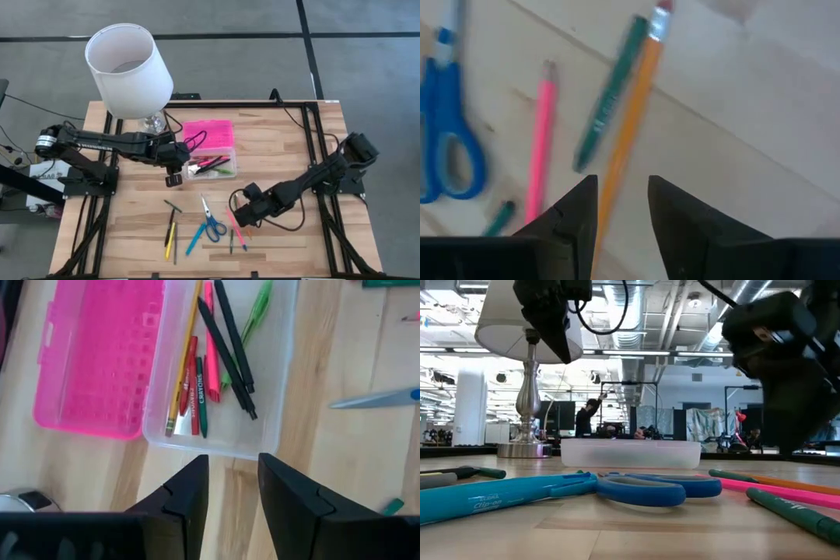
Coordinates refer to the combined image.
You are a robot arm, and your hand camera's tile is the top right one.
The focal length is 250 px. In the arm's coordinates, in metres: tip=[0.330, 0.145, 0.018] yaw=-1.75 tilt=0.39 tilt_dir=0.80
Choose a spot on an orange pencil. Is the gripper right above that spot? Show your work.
Orange pencil: pixel (627, 132)
Where the gripper would land: (637, 168)
Offset right in the image ~ -0.006 m
Offset up in the image ~ 0.019 m
Image right, in the arm's axes = (cos(yaw), sin(yaw)) = (cos(-1.75), sin(-1.75)) = (-0.178, -0.984)
Image up, in the arm's axes = (-sin(yaw), cos(yaw)) = (0.984, -0.178)
Move = offset right * image right + offset up * image up = -0.006 * (-0.178, -0.984) + 0.019 * (0.984, -0.178) = (0.020, 0.003) m
New position = tip + move = (0.330, 0.145) + (0.020, 0.003) = (0.350, 0.148) m
Distance to move = sqrt(0.020**2 + 0.003**2) = 0.02022 m
Lined up (within 0.02 m)? 0.02022 >= 0.02, so no
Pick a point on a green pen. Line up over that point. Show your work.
Green pen: pixel (609, 105)
Where the gripper would land: (637, 168)
Offset right in the image ~ -0.016 m
Offset up in the image ~ 0.034 m
Image right, in the arm's axes = (cos(yaw), sin(yaw)) = (cos(-1.75), sin(-1.75)) = (-0.178, -0.984)
Image up, in the arm's axes = (-sin(yaw), cos(yaw)) = (0.984, -0.178)
Move = offset right * image right + offset up * image up = -0.016 * (-0.178, -0.984) + 0.034 * (0.984, -0.178) = (0.036, 0.010) m
New position = tip + move = (0.330, 0.145) + (0.036, 0.010) = (0.366, 0.155) m
Distance to move = sqrt(0.036**2 + 0.010**2) = 0.037 m
Lined up before the move (within 0.02 m)? 0.037 >= 0.02, so no
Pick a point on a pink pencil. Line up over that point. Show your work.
Pink pencil: pixel (538, 148)
Where the gripper would land: (637, 168)
Offset right in the image ~ -0.060 m
Offset up in the image ~ 0.008 m
Image right, in the arm's axes = (cos(yaw), sin(yaw)) = (cos(-1.75), sin(-1.75)) = (-0.178, -0.984)
Image up, in the arm's axes = (-sin(yaw), cos(yaw)) = (0.984, -0.178)
Move = offset right * image right + offset up * image up = -0.060 * (-0.178, -0.984) + 0.008 * (0.984, -0.178) = (0.019, 0.058) m
New position = tip + move = (0.330, 0.145) + (0.019, 0.058) = (0.349, 0.203) m
Distance to move = sqrt(0.019**2 + 0.058**2) = 0.061 m
Lined up before the move (within 0.02 m)? 0.061 >= 0.02, so no
